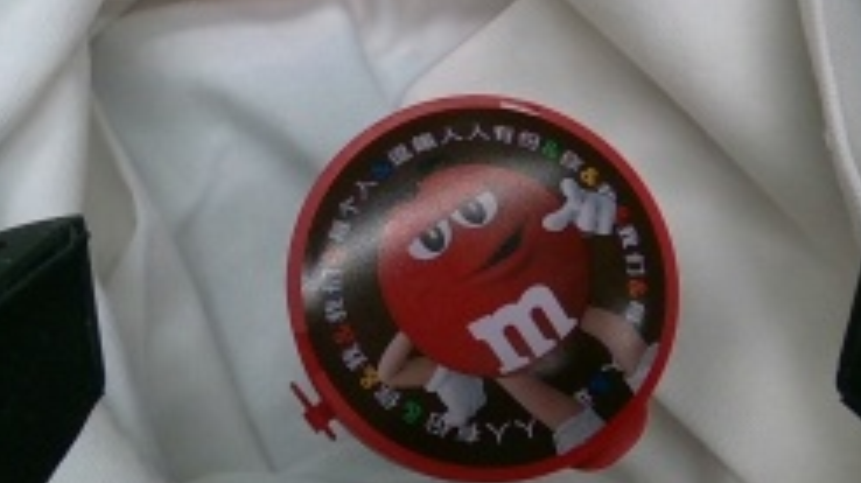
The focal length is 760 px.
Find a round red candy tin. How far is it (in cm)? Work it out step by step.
Pixel: (484, 281)
Endpoints: (288, 288), (677, 288)
Size in pixels = 677 − 288 = 389 px
Real size ≈ 6.3 cm
Depth = focal length × real size ÷ size in pixels = 760 × 6.3 ÷ 389 = 12.3 cm
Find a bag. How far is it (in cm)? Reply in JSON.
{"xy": [68, 19], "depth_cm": 16.8}
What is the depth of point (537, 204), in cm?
12.5
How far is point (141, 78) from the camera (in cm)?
21.2
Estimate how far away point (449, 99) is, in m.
0.131
